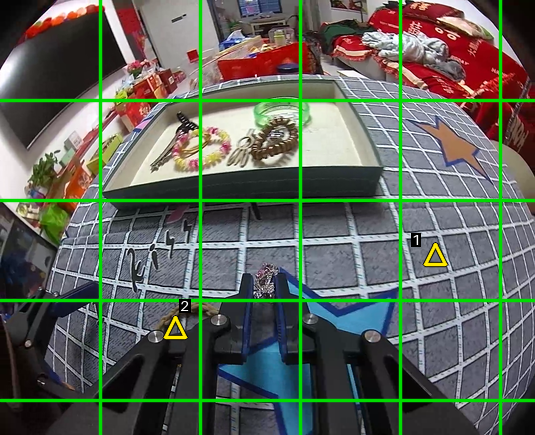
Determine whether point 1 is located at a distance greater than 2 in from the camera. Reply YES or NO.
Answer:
YES
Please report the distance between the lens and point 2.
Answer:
Approximately 5 in.
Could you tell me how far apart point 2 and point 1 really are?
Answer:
approx 8 in
